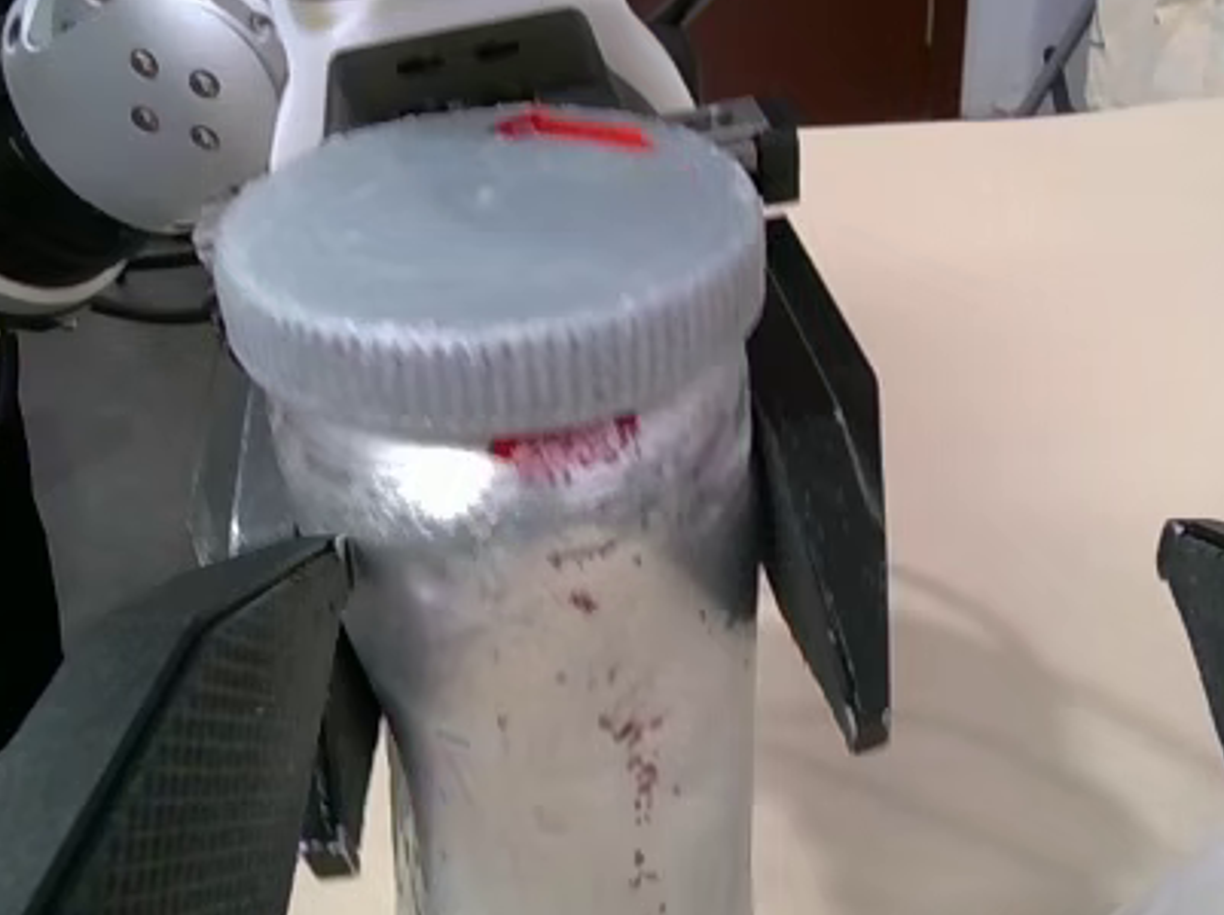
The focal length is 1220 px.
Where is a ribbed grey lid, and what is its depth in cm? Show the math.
Position in the image: (489, 272)
Edge pixels: (222, 300), (760, 246)
Size in pixels = sqrt((760 - 222)^2 + (300 - 246)^2) = 541 px
Actual size ≈ 4.3 cm
Distance = focal length * actual size / size in pixels = 1220 * 4.3 / 541 = 9.7 cm
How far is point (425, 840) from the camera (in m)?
0.119
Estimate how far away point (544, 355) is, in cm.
8.8
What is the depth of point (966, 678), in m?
0.336
